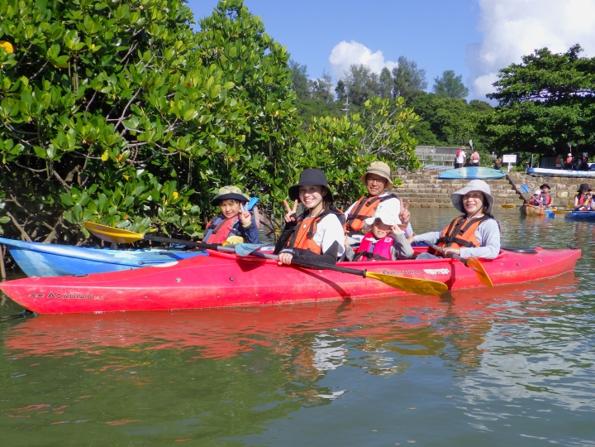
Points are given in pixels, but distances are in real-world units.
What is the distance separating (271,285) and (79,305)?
1.86m

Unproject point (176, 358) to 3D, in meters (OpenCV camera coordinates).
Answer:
(-0.89, 0.99, 4.57)

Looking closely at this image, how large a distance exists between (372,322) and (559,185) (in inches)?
789

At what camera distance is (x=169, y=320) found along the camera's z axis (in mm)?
5699

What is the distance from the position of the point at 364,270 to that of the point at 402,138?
588cm

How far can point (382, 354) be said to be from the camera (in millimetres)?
4742

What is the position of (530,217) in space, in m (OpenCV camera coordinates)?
(6.91, -0.18, 18.45)

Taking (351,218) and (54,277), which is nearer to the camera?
(54,277)

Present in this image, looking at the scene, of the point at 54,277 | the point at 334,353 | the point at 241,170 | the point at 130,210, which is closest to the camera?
the point at 334,353

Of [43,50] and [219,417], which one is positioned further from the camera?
[43,50]

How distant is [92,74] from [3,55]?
1.07 meters

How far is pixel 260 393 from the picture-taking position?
154 inches

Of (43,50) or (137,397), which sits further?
(43,50)

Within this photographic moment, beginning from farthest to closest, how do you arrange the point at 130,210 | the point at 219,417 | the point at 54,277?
the point at 130,210
the point at 54,277
the point at 219,417

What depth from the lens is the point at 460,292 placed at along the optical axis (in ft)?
23.7

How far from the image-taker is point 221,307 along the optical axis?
244 inches

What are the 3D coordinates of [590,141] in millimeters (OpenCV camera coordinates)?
(11775, -3305, 24953)

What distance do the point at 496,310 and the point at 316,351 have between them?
2.40m

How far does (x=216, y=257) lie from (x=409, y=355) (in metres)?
2.42

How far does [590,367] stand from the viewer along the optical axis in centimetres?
442

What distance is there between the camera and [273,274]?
6.39 meters

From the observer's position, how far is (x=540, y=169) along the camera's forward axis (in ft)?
80.4

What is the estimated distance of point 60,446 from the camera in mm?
3164
